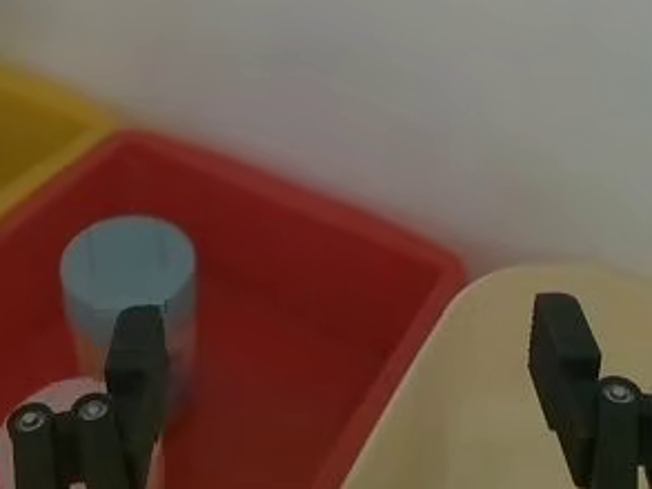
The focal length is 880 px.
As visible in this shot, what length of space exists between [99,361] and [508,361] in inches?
6.53

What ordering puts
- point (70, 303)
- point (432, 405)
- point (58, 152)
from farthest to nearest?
point (58, 152), point (432, 405), point (70, 303)

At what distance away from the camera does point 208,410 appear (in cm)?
37.3

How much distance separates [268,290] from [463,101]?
12.9 centimetres

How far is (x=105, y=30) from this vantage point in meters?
0.411

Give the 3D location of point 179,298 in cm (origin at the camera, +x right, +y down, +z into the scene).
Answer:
(-5.3, 1.9, 32.0)

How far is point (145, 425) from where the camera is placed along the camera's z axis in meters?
0.156

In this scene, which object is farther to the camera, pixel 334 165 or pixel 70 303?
pixel 334 165

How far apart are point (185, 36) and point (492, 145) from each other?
148mm

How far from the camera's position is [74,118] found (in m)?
0.411

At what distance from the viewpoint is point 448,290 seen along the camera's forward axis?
0.350 meters

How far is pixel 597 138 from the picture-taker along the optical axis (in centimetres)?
33.2

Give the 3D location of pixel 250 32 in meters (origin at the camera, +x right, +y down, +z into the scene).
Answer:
(-0.033, -0.093, 0.375)

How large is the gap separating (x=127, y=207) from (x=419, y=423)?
17.2 cm

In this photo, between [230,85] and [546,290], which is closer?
[546,290]

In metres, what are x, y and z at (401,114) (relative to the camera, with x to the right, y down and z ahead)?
(0.032, -0.055, 0.366)

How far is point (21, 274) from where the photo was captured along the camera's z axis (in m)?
0.363

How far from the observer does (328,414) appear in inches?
14.77

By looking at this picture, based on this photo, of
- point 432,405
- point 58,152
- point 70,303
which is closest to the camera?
point 70,303

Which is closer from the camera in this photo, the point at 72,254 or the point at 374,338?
the point at 72,254

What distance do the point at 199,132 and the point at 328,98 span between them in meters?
0.077

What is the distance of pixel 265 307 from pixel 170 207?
0.211 ft

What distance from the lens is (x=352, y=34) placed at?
35.2 centimetres
